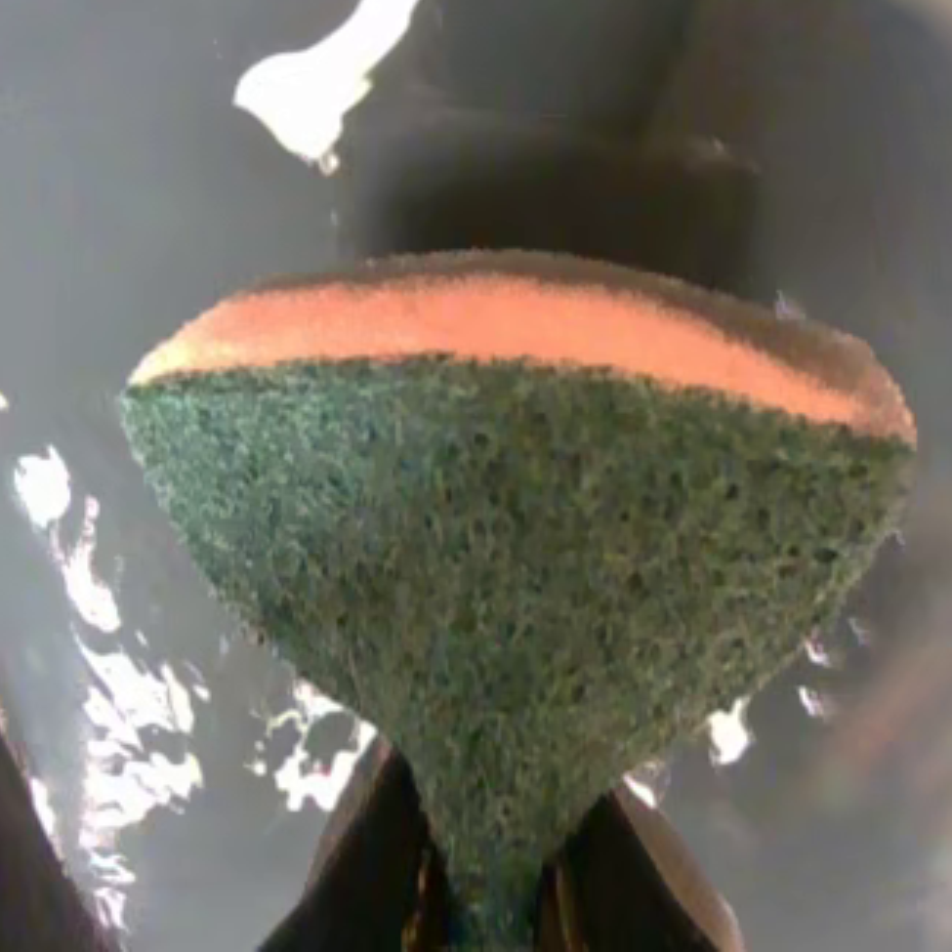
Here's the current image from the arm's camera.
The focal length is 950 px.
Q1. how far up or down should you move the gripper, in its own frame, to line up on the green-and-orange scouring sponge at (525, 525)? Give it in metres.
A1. Should be 0.037 metres up.

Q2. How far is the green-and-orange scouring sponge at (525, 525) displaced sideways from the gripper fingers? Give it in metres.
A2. Estimate: 0.003 metres right.

